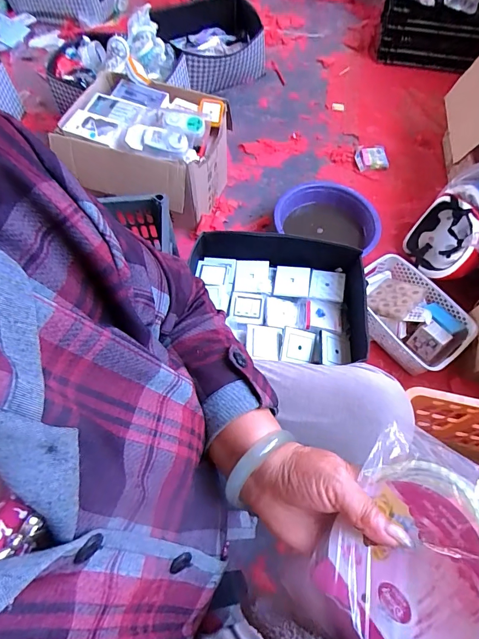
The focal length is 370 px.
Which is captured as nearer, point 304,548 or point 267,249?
point 304,548

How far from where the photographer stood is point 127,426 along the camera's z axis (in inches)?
9.85

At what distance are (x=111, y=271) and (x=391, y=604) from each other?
0.915 ft

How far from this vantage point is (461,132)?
129.6cm

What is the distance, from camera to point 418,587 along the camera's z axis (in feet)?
0.776

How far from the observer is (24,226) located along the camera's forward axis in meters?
0.206

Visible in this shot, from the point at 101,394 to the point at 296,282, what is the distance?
30.27 inches

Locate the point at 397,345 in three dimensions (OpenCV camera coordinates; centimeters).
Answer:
(38.6, 6.4, 90.2)

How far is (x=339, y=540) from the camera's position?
0.268 meters

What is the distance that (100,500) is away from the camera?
0.217 m

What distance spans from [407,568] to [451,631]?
3.5cm

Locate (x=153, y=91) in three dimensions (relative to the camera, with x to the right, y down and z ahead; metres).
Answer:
(-0.248, -0.657, 1.060)

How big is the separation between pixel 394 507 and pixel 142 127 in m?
0.983

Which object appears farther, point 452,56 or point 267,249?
point 452,56

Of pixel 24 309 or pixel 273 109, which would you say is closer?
pixel 24 309

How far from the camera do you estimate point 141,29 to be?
1.316m

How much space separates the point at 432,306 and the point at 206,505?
33.29 inches

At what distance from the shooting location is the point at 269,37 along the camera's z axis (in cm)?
182.2

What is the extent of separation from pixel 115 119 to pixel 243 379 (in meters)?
0.926

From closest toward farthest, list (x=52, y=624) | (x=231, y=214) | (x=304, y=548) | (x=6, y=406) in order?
(x=6, y=406) → (x=52, y=624) → (x=304, y=548) → (x=231, y=214)

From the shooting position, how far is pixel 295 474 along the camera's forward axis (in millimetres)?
276

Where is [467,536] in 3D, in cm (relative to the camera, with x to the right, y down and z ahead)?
(14.3, 13.6, 23.1)

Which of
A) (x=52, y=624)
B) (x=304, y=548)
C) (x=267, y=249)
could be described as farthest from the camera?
(x=267, y=249)
